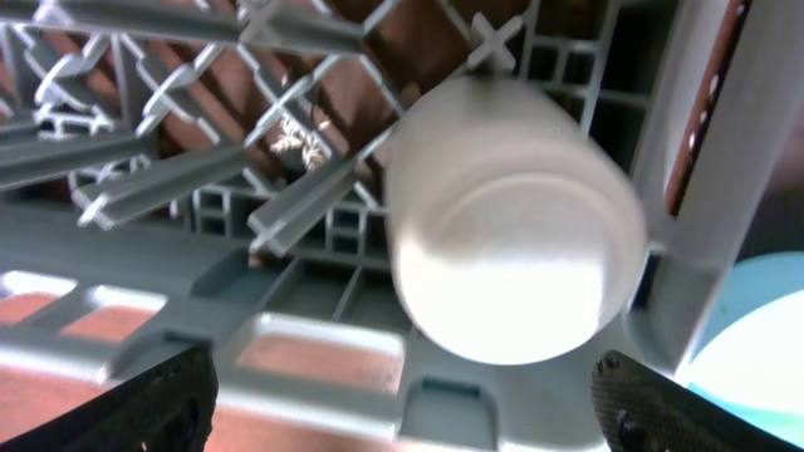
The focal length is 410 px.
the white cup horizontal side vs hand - Right
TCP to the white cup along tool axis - 1cm
